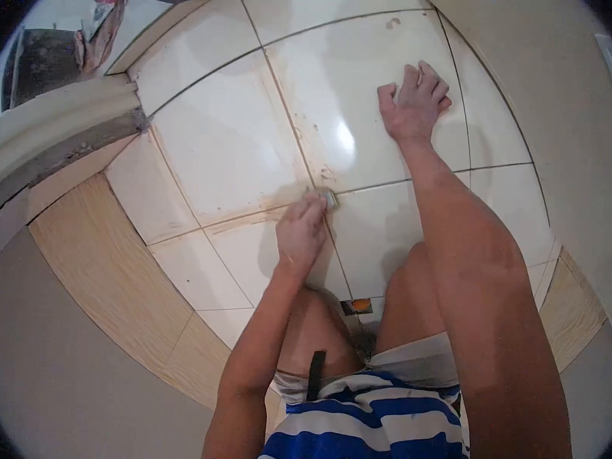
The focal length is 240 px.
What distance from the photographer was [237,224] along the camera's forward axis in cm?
52.1

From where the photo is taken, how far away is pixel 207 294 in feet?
2.259

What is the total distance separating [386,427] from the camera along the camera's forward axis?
0.189 m

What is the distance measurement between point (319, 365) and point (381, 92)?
0.503 metres

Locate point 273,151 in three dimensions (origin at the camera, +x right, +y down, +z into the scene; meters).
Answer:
(-0.059, -0.144, 0.414)

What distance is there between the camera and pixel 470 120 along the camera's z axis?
0.993 ft

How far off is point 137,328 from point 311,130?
2.305 feet

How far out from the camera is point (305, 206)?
1.252 feet

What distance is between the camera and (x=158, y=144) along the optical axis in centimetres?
43.2

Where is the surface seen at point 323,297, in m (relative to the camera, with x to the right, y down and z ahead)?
(0.039, 0.153, 0.518)

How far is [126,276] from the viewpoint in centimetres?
53.4

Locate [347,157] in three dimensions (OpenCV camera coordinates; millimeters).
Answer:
(71, -126, 394)

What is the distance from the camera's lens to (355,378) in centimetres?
35.3

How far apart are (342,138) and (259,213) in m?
0.233

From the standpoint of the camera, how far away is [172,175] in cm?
47.3

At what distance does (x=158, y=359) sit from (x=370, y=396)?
0.640 m
